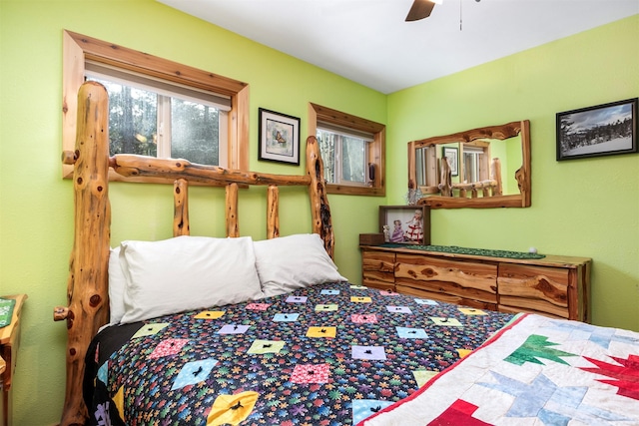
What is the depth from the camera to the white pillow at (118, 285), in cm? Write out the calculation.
Opposite edges: (117, 246), (116, 324)
Actual size across the view ≈ 37.8 cm
Size in pixels = √((117 − 116)² + (324 − 246)²) = 78 px
Focal length ≈ 320 px
Distance from the camera = focal length × actual size / size in pixels = 320 × 37.8 / 78 = 155.1 cm
